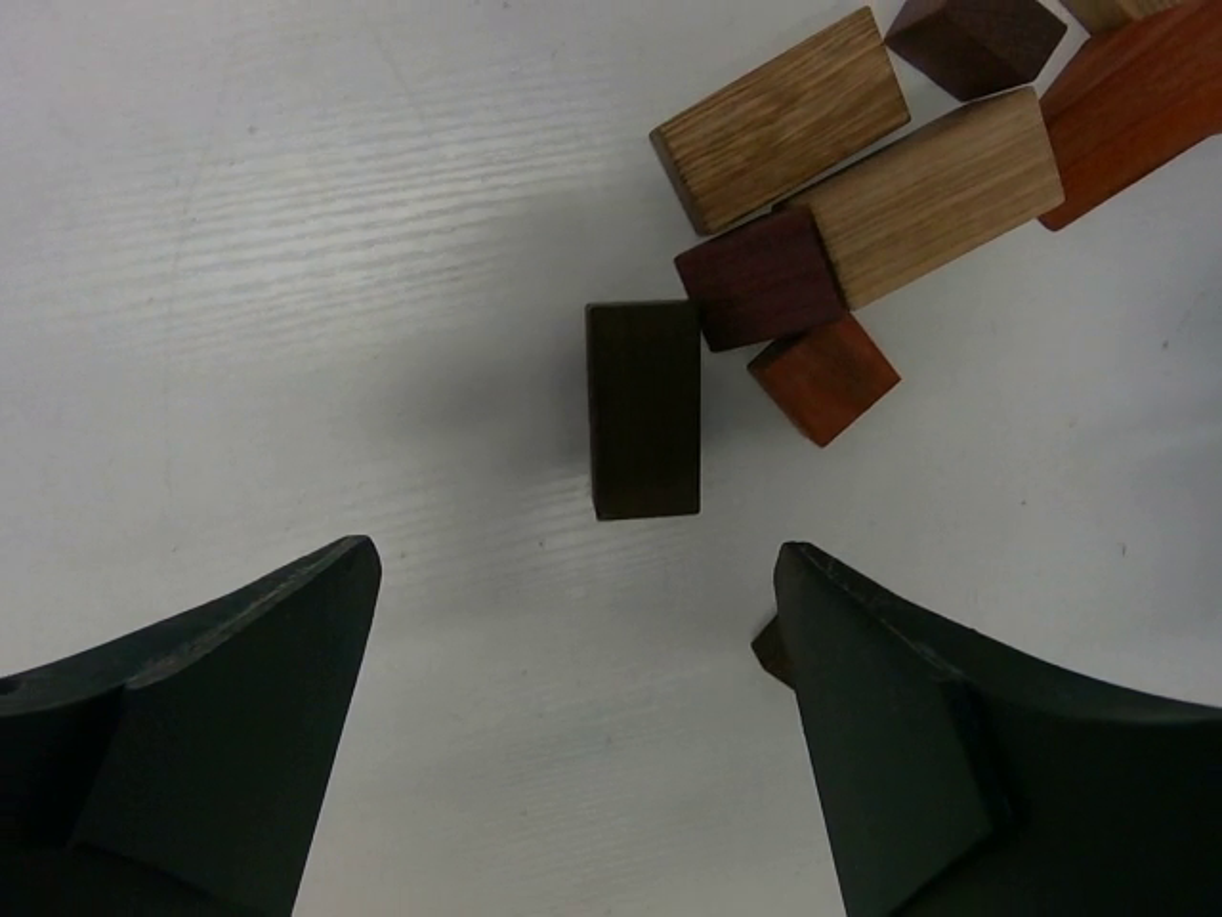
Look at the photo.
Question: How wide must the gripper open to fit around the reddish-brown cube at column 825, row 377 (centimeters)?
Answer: Something like 3.0 centimeters.

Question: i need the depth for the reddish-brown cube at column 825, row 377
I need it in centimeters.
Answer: About 20.4 centimeters.

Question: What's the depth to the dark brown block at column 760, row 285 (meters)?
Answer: 0.192 meters, roughly.

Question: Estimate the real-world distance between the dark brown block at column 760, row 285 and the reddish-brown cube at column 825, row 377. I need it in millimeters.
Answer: roughly 32 millimeters

